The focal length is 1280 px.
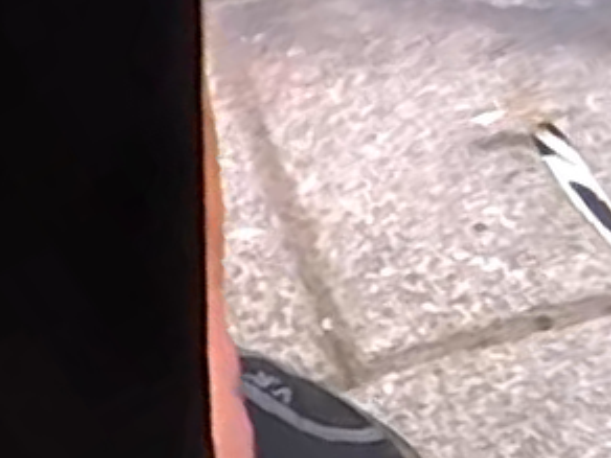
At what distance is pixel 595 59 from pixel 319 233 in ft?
0.547

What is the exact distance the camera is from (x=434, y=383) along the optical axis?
51.0 cm

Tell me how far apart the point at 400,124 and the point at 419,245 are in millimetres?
75

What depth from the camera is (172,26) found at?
232mm

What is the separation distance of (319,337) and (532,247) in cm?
10.2

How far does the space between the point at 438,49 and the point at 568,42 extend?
0.064 meters

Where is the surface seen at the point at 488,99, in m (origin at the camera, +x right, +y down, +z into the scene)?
(0.087, -0.061, 0.608)

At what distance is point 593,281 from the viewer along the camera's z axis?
1.768ft

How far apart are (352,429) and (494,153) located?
0.573 feet

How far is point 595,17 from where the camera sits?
2.101ft

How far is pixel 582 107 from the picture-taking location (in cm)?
60.1

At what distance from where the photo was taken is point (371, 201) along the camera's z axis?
1.883ft

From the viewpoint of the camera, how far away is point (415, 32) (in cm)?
64.2

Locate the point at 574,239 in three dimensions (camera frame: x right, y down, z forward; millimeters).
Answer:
(116, 5, 553)

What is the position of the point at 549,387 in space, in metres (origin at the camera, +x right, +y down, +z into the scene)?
(0.097, 0.063, 0.505)

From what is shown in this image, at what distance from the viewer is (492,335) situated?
1.718 feet

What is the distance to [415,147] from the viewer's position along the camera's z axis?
1.946 ft

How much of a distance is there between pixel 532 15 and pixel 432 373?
0.733 feet
